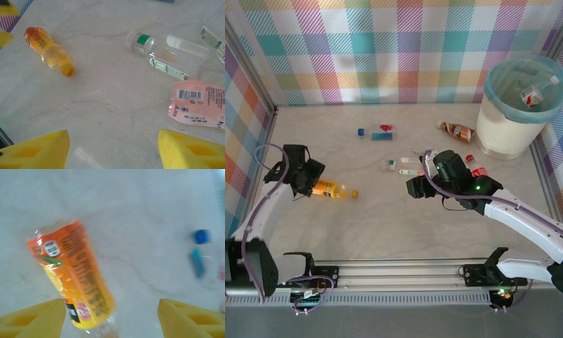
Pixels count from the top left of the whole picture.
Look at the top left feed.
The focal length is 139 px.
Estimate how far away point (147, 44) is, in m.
0.271
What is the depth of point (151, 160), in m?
0.241
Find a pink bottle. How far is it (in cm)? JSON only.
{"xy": [198, 105], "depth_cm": 19.1}
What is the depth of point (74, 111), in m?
0.325
